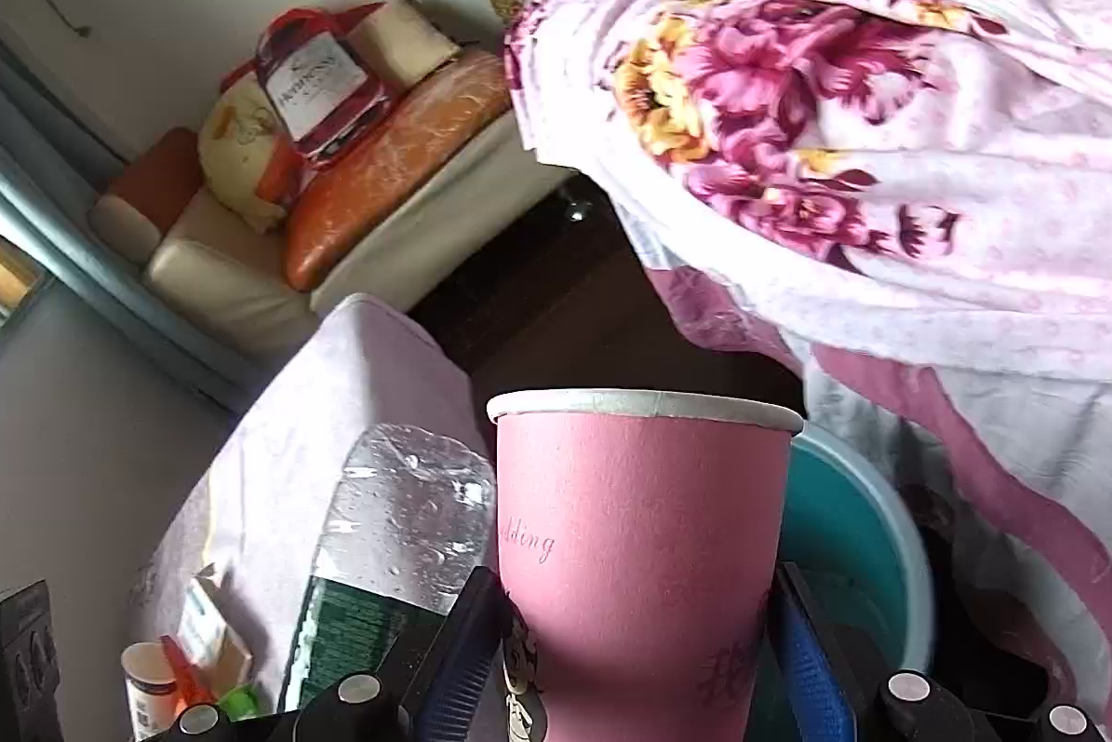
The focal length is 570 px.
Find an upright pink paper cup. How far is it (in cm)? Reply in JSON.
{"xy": [641, 617], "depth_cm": 9.1}
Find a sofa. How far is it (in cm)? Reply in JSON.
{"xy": [320, 208], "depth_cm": 104.1}
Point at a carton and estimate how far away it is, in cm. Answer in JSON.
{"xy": [213, 627], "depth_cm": 32.9}
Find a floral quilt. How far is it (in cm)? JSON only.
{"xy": [1018, 114], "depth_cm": 15.5}
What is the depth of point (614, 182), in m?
0.499
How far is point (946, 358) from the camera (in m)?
0.193
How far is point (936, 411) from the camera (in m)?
0.268
